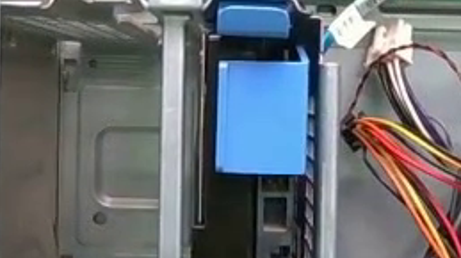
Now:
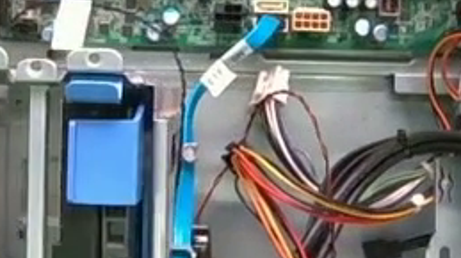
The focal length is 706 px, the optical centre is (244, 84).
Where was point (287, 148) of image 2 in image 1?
[418, 114]
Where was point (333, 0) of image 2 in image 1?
out of view
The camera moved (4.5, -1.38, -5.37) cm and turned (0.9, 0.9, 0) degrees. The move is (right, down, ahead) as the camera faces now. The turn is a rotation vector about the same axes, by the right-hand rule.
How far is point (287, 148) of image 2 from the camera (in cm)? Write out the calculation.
In image 1: (418, 114)
Lens distortion: small
Without the rotation = (418, 114) rotated by (-0.9, -0.9, 0) degrees = (406, 125)
Disparity in x = 406 - 287 = 119 px
Pixels from centre = 406 - 244 = 162 px
Depth = (focal length · move right - pixels from centre · move ahead) / disparity = (706 · 4.5 - 162 · (-5.37)) / 119 = (3177 - (-869.94)) / 119 = 4046.94 / 119 = 34.0 cm
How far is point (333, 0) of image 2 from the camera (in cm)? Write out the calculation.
In image 1: out of view, so can't triangulate
Depth by eye ≈ 34.6 cm
